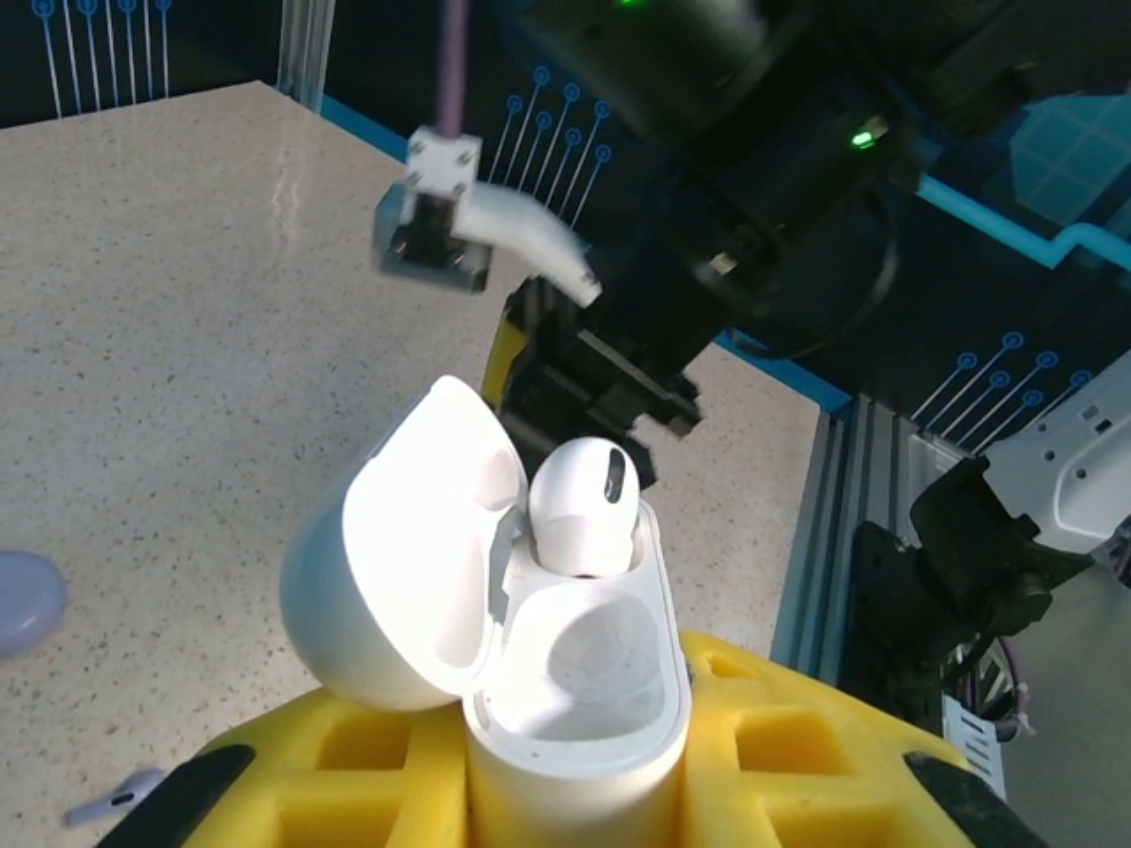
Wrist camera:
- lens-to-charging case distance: 7 cm
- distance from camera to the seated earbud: 8 cm
